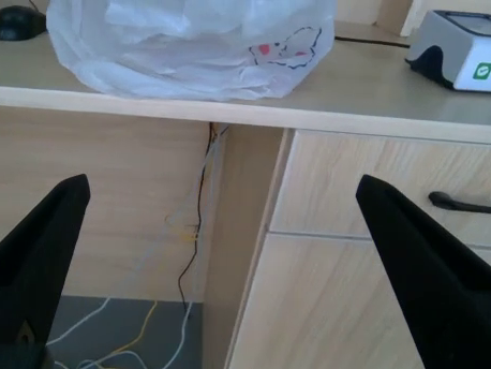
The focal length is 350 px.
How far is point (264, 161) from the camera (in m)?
0.387
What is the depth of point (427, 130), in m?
0.308
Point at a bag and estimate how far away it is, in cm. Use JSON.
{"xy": [220, 49], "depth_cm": 26.8}
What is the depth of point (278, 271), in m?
0.431
